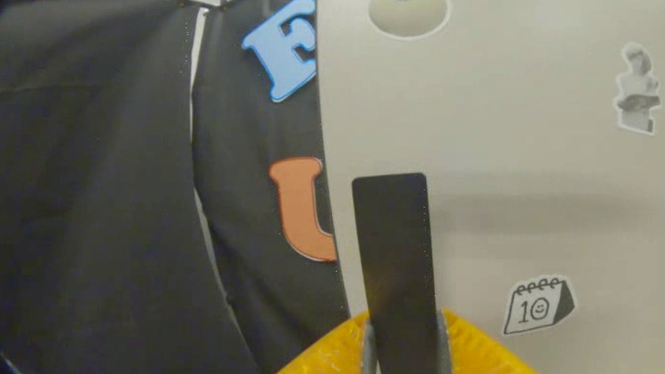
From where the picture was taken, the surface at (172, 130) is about 92 centimetres away.
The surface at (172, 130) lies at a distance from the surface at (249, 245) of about 51 centimetres.
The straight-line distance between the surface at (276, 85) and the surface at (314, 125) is 22 centimetres.
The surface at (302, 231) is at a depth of 97 centimetres.
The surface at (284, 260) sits 100 centimetres from the camera.
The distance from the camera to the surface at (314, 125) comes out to 94 centimetres.
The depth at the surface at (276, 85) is 97 centimetres.
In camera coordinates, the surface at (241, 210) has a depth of 104 centimetres.
